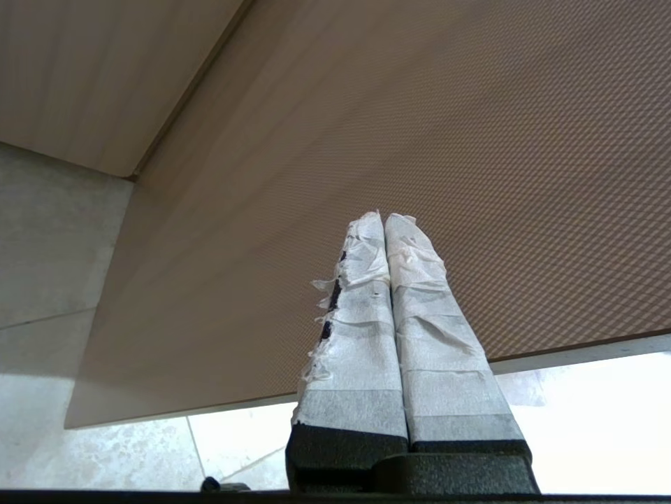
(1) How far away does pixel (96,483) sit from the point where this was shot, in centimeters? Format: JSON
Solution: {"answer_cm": 66.4}
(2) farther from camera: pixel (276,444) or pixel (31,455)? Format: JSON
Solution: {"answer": "pixel (276,444)"}
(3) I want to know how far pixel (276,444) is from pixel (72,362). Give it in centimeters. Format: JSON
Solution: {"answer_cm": 38.3}
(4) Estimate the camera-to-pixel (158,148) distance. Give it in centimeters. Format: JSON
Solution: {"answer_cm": 69.2}
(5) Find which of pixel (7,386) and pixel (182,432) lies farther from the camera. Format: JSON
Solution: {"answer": "pixel (182,432)"}
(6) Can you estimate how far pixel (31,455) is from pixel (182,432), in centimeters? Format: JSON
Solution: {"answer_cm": 21.1}
